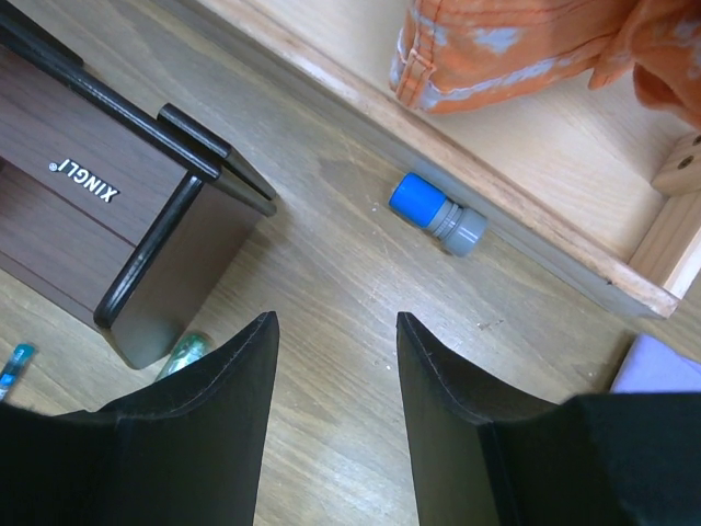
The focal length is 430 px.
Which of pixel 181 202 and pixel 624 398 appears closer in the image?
pixel 624 398

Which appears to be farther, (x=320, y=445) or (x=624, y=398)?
(x=320, y=445)

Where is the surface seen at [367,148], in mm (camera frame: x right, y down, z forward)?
(10, -85, 312)

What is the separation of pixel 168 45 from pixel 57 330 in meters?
0.21

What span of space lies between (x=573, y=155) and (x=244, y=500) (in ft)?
1.04

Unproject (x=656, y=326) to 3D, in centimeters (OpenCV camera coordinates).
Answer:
(23.1, 4.6, 32.4)

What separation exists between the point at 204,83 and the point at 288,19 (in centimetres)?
7.6

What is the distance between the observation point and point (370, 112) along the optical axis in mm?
261

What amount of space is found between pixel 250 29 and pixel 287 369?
0.22 meters

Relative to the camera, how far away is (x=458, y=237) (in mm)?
285

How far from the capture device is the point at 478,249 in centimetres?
31.6

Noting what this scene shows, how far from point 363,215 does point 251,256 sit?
85 millimetres

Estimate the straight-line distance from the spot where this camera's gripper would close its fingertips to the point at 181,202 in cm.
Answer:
8.0

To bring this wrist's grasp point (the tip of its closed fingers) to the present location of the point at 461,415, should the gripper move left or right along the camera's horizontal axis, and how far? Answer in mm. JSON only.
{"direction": "right", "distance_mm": 22}

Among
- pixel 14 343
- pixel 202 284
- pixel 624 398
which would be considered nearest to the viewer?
pixel 624 398

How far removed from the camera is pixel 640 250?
311mm

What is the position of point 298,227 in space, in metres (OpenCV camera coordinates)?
(-0.039, -0.027, 0.308)

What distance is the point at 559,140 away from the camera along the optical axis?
0.32m

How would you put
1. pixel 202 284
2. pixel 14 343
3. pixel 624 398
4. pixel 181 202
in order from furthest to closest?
pixel 14 343 → pixel 202 284 → pixel 181 202 → pixel 624 398

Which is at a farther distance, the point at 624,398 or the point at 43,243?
the point at 43,243

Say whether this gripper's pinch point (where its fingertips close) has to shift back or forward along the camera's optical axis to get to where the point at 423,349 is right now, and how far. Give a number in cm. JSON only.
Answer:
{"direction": "back", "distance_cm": 4.3}

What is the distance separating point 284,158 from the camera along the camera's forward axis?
12.13 inches

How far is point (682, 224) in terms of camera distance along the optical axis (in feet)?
0.94

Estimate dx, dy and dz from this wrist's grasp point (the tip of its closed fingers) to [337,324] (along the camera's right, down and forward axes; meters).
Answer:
(-0.005, 0.023, 0.159)

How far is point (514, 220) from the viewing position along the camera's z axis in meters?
0.27

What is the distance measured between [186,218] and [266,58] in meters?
0.15

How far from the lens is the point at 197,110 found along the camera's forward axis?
0.30 metres
